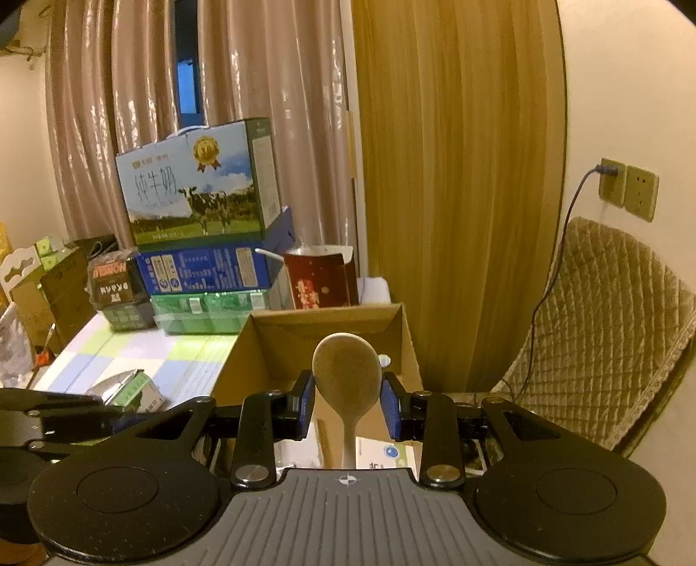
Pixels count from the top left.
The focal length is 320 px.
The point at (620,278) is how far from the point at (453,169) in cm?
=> 41.4 centimetres
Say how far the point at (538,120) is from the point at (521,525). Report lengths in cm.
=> 80.8 centimetres
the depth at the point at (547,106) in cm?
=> 54.7 centimetres
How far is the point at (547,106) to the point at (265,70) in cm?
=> 124.5 centimetres
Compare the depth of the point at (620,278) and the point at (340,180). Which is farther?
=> The point at (340,180)
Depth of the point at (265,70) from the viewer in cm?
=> 121.2 centimetres
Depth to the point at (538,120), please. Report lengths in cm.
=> 56.8 centimetres
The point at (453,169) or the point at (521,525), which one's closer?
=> The point at (521,525)
